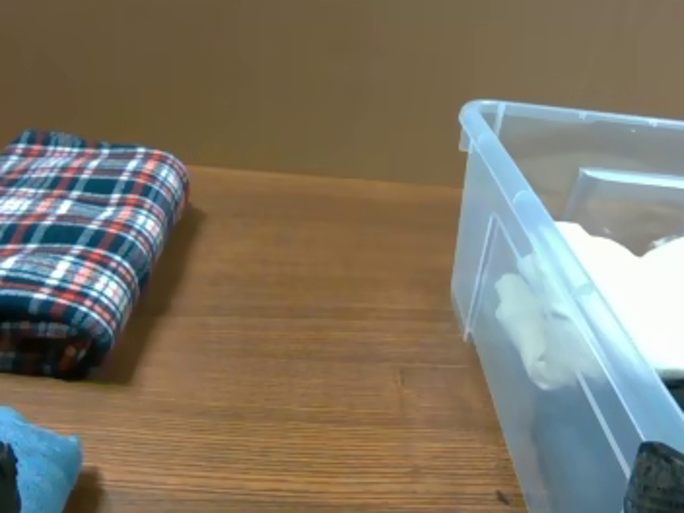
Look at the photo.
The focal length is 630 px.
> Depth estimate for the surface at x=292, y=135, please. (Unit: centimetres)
60.5
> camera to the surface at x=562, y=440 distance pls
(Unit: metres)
0.257
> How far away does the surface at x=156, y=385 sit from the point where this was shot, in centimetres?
35.1
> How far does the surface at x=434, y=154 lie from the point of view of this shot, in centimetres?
62.1
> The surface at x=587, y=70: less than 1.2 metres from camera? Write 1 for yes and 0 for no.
1
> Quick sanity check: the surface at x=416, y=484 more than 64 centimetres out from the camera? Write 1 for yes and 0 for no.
0
